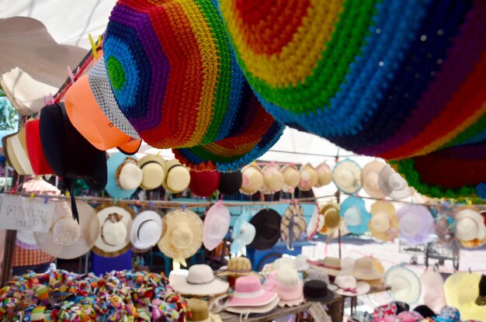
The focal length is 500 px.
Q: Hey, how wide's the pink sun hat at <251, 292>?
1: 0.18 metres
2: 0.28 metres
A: 2
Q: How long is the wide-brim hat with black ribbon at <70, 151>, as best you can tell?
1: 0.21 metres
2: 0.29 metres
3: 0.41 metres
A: 3
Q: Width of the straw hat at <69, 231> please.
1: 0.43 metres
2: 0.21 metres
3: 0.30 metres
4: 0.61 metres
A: 1
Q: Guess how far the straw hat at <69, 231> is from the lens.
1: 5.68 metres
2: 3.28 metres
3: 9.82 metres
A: 2
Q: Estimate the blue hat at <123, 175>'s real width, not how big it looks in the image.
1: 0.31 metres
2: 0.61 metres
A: 1
